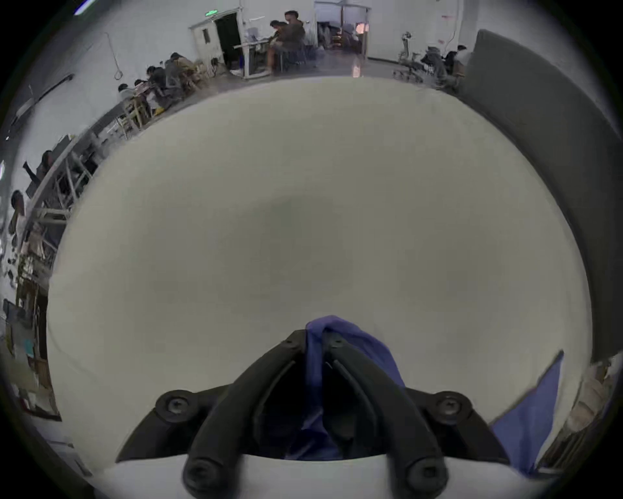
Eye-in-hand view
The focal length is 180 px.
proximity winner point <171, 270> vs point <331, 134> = Point <171, 270>.
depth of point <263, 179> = 0.24 m.
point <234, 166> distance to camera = 0.26 m.
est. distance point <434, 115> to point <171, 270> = 0.70 m.
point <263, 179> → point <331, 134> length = 0.16 m.
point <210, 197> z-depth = 0.23 m.
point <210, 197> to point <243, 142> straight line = 0.14 m.
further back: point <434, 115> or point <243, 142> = Point <434, 115>.
